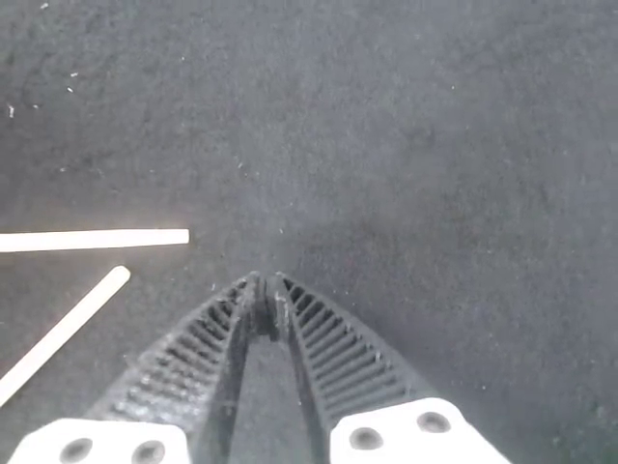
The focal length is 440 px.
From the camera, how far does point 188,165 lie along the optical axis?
153 mm

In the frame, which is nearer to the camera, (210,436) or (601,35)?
(210,436)

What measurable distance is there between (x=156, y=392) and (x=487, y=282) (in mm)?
110

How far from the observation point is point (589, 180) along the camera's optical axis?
0.495 feet

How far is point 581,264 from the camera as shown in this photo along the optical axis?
0.15 metres

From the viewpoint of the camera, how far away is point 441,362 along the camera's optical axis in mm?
144

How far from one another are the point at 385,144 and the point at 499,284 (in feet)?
0.20

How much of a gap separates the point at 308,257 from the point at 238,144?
0.153ft

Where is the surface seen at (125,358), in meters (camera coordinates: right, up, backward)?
(-0.059, -0.044, -0.146)

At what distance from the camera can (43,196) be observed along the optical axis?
153 mm

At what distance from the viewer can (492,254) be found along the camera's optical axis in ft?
0.49

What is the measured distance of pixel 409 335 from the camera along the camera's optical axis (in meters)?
0.14

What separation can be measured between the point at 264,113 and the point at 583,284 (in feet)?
0.40

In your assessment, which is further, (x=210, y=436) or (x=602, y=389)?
(x=602, y=389)

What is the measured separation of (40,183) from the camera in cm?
15.4

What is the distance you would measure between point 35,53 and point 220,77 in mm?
69

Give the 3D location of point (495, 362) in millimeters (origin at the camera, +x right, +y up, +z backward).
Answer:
(63, -45, -144)

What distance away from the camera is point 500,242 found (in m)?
0.15

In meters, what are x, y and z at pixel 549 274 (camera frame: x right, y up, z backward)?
(0.082, -0.016, -0.147)

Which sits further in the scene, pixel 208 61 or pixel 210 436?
pixel 208 61

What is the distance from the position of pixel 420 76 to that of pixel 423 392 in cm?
11.2
